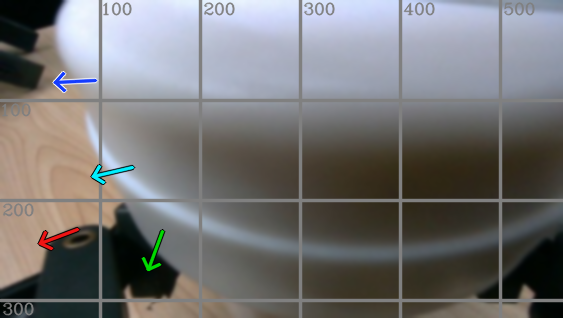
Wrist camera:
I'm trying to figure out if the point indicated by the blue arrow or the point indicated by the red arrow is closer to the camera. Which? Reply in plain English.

In the comparison between the point indicated by the blue arrow and the point indicated by the red arrow, the closer to the camera is the point indicated by the red arrow.

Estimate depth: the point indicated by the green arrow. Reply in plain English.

The depth at the point indicated by the green arrow is 3.0 inches.

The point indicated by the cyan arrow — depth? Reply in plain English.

The depth at the point indicated by the cyan arrow is 6.9 inches.

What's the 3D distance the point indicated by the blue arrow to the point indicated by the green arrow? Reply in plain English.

Straight-line distance, the point indicated by the blue arrow to the point indicated by the green arrow: 10.5 inches.

